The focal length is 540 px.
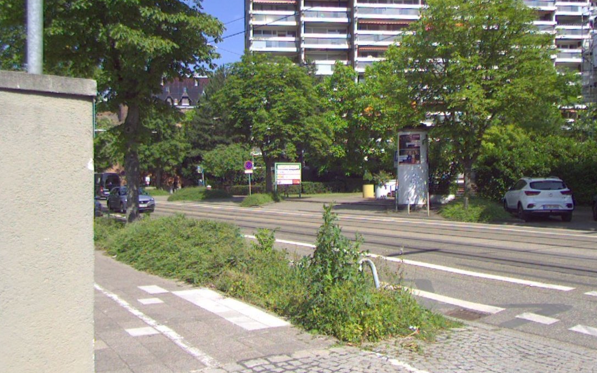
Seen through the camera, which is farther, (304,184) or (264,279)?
(304,184)

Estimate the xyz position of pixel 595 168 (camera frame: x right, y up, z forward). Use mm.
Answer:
(13471, 769, 25079)

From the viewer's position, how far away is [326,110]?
48865 millimetres

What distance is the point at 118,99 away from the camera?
13.9 metres

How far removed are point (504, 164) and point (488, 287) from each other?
72.8 feet

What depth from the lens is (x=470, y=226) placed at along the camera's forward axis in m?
16.6

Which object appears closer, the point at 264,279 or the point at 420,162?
the point at 264,279

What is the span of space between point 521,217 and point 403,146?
8030mm

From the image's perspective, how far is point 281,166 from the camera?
2000 inches

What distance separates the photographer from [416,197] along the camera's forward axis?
27.5m

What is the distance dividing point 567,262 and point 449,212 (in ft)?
42.2

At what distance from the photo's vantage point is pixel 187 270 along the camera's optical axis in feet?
28.0

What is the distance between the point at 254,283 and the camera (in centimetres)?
767

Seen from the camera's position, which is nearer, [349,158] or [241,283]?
[241,283]

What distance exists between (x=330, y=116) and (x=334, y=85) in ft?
9.07

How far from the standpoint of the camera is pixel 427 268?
9.83 meters

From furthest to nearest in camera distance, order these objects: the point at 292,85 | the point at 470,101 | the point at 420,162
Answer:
the point at 292,85, the point at 420,162, the point at 470,101

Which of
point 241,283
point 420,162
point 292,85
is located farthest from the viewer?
point 292,85

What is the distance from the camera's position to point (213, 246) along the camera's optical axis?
30.3 ft

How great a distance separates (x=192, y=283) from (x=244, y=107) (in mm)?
30922

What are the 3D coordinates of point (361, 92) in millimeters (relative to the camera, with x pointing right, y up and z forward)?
(5439, 7896, 47605)

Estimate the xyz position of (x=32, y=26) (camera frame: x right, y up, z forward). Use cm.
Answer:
(-142, 82, 286)

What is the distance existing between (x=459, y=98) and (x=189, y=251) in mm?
18569
